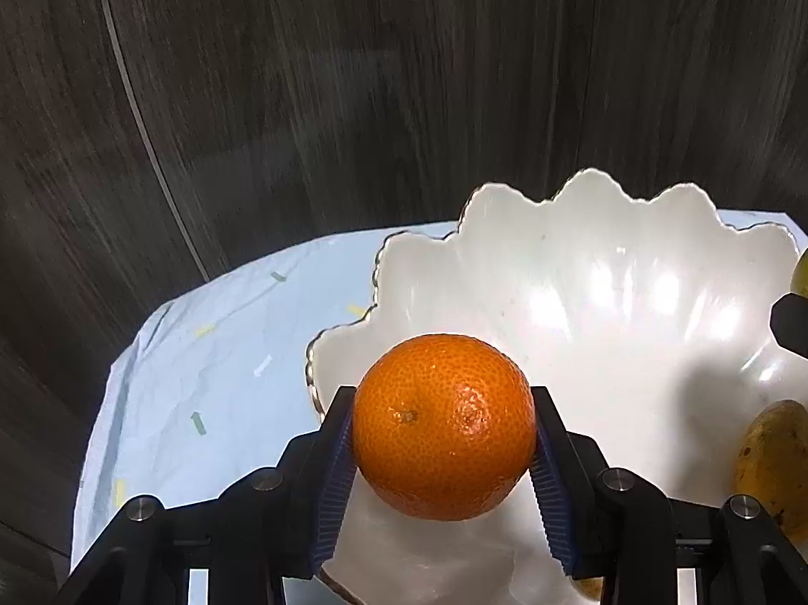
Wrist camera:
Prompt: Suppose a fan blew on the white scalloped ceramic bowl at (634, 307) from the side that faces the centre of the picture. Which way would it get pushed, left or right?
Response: Right.

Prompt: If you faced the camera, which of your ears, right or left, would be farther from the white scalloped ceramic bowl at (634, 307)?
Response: Right.

